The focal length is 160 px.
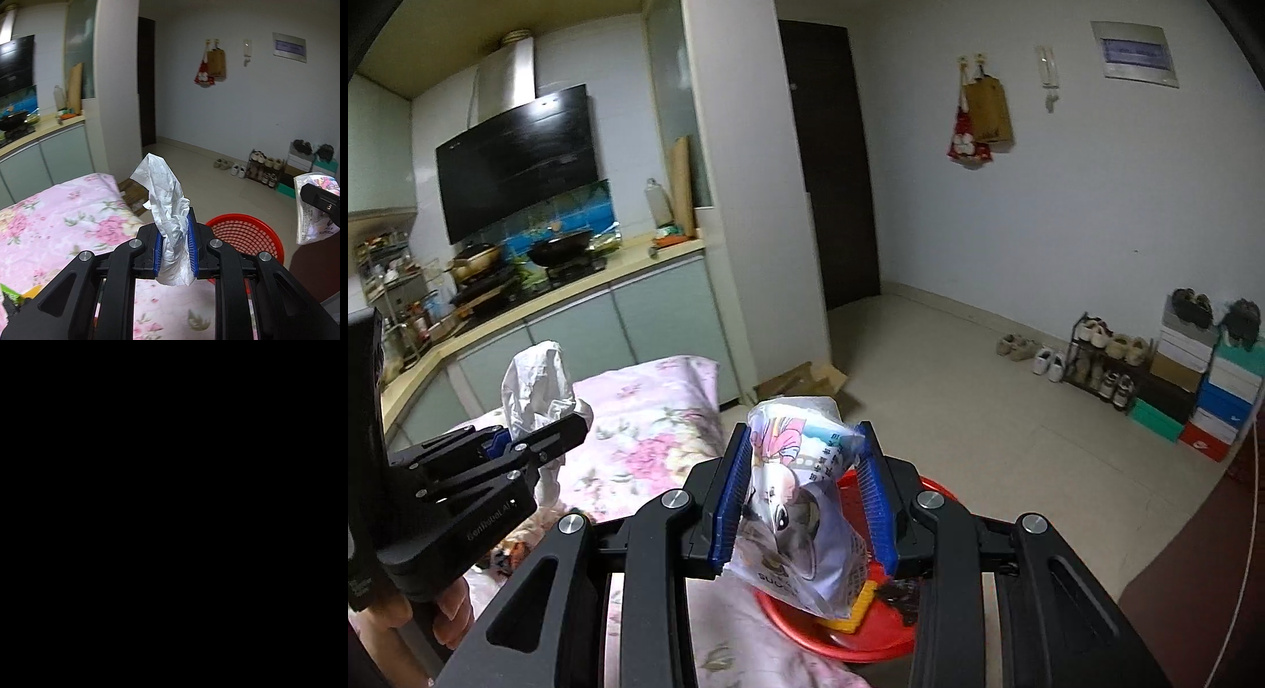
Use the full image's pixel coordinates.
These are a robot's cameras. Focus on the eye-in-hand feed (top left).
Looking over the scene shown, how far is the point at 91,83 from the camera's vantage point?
833 millimetres

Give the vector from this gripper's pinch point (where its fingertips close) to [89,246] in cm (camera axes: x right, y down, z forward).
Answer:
(-16.5, 11.4, 13.6)

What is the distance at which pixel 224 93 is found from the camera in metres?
1.677

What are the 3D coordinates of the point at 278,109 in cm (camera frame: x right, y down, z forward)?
(115.6, -65.5, 136.2)

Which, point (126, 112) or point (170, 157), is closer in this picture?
point (126, 112)

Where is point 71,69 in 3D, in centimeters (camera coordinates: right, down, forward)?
(-80.0, -82.0, 93.4)

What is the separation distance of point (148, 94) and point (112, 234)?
226.7 centimetres

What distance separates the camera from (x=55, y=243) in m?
0.261

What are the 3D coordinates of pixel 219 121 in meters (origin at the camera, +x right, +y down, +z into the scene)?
(0.611, -0.607, 1.885)

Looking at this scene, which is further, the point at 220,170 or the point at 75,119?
the point at 220,170

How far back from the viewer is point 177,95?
2073 millimetres

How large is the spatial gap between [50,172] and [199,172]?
1.492 metres

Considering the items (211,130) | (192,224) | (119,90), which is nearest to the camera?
(192,224)

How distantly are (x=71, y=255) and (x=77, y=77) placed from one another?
117.2cm

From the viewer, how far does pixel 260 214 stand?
3.989ft

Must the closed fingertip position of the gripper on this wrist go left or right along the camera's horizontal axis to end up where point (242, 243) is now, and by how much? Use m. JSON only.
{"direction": "right", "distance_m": 0.198}

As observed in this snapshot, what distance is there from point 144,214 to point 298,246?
1298 mm

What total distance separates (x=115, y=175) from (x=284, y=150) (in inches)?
68.74

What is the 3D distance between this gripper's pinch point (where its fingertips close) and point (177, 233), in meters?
0.044

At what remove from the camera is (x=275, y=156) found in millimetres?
1582

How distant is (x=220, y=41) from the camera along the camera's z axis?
4.507 feet

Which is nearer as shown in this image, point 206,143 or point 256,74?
point 256,74

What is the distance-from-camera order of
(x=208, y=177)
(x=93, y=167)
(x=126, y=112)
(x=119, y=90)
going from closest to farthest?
(x=119, y=90) → (x=126, y=112) → (x=93, y=167) → (x=208, y=177)

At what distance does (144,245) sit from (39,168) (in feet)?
3.942

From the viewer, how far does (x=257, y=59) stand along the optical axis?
1.243m

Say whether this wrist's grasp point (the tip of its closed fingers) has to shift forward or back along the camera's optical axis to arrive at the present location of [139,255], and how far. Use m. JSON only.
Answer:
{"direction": "back", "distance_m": 0.061}

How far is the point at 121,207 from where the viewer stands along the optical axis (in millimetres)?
373
